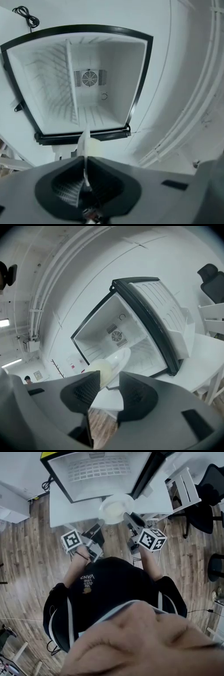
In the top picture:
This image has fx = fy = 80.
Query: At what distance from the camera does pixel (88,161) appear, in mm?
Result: 94 millimeters.
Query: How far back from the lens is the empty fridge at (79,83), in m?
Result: Looks like 0.44 meters.
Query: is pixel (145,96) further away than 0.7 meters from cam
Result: yes
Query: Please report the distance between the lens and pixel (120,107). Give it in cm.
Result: Roughly 45 centimeters from the viewpoint.
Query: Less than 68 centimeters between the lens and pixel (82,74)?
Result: yes
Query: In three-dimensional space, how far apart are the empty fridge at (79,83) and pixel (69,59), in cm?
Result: That's roughly 22 centimeters.
